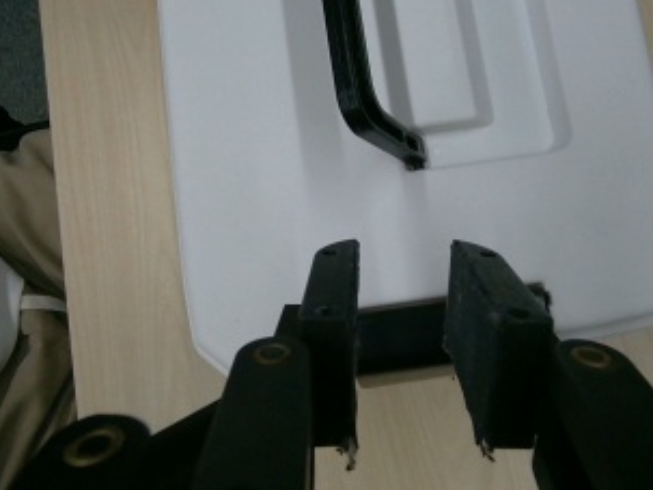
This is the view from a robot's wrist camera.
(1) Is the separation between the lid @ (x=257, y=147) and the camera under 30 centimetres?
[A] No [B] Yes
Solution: B
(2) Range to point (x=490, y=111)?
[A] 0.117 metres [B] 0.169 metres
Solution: B
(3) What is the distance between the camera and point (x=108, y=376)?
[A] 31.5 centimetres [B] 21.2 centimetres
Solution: A
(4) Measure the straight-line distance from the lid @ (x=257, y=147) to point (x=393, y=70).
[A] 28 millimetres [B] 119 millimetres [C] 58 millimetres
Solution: C
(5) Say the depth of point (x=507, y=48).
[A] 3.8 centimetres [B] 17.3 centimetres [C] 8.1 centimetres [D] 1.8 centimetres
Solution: B
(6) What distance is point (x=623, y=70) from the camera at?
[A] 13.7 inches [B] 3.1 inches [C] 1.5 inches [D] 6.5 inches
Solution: D
